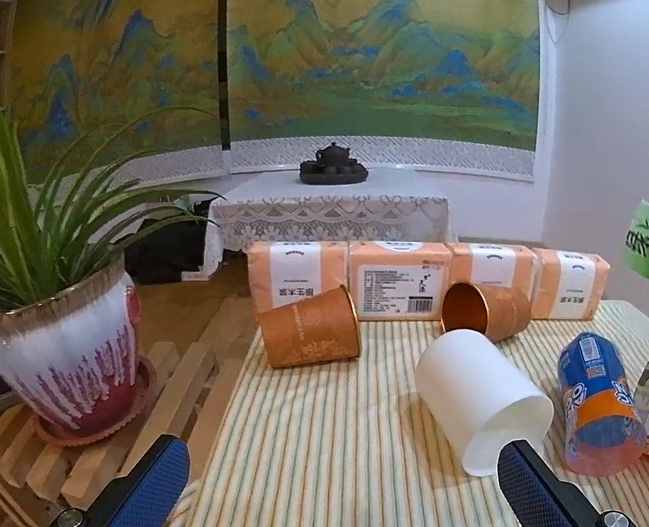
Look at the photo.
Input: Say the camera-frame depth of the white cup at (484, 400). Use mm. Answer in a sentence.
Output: The camera is separated from the white cup at (484, 400) by 205 millimeters.
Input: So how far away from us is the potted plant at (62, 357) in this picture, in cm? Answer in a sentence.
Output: Along the camera's viewing axis, the potted plant at (62, 357) is 22.7 centimeters out.
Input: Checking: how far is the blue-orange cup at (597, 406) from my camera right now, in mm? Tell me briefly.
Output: The depth of the blue-orange cup at (597, 406) is 196 millimeters.
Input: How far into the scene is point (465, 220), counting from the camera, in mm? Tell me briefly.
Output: Point (465, 220) sits 1767 millimeters from the camera.
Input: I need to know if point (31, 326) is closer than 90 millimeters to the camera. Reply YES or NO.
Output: NO
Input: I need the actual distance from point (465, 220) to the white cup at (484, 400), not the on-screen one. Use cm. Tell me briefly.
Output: Straight-line distance, point (465, 220) to the white cup at (484, 400): 170.0 centimeters.
